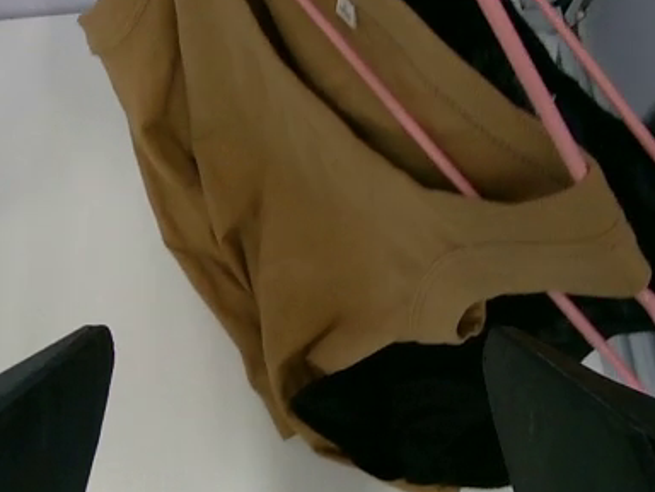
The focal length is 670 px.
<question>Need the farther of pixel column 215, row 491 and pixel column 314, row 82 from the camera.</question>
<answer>I think pixel column 215, row 491.</answer>
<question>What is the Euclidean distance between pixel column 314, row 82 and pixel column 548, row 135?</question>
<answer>It comes to 13.0 centimetres.</answer>
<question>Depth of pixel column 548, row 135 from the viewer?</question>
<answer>About 19.4 centimetres.</answer>
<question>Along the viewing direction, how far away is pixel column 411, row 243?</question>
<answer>Maybe 28.6 centimetres.</answer>
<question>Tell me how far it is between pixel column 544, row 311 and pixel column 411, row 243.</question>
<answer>11.4 centimetres</answer>
